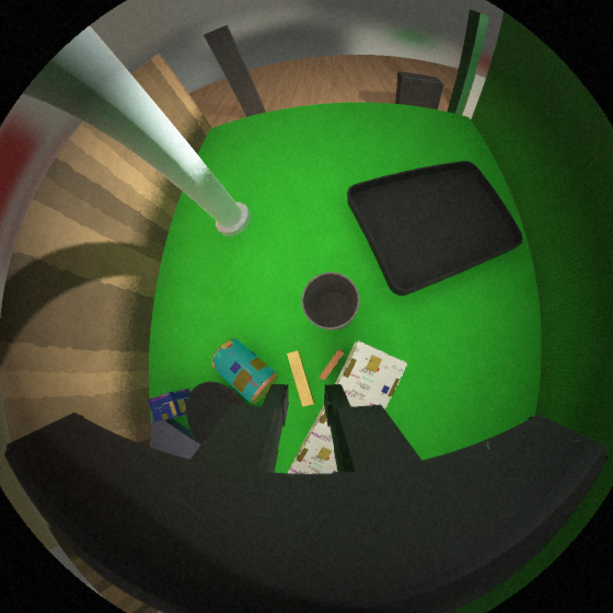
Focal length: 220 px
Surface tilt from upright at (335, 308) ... 90°
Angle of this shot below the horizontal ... 75°
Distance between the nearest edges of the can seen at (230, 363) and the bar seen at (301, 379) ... 3 centimetres
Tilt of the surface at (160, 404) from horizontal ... 0°
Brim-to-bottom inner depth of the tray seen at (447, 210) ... 3 centimetres
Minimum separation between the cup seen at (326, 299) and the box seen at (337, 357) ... 3 centimetres
